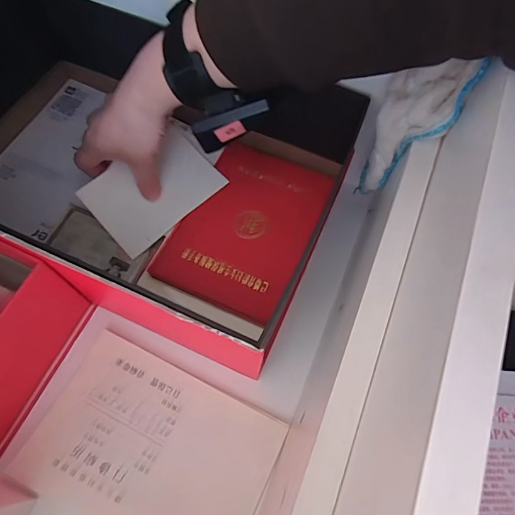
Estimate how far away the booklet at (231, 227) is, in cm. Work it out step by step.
Edges: (277, 157), (206, 301)
Actual size ≈ 15.7 cm
Apparent size = √((277 - 206)² + (301 - 157)²) = 161 px
Focal length ≈ 390 px
Depth = focal length · actual size / apparent size = 390 · 15.7 / 161 = 38.0 cm
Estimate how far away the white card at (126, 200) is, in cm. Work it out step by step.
Edges: (102, 227), (197, 149)
Actual size ≈ 12.2 cm
Apparent size = √((197 - 102)² + (227 - 149)²) = 123 px
Depth = focal length · actual size / apparent size = 390 · 12.2 / 123 = 38.7 cm
